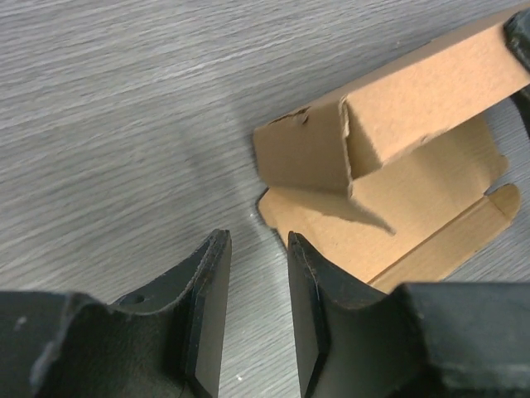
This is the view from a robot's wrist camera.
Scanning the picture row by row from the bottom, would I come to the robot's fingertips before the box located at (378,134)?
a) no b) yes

b

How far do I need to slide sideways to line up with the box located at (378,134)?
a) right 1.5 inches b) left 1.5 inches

a

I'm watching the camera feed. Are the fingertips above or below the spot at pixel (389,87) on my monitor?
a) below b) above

a

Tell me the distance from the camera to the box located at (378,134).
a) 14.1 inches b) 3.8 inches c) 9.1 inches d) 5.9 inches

b

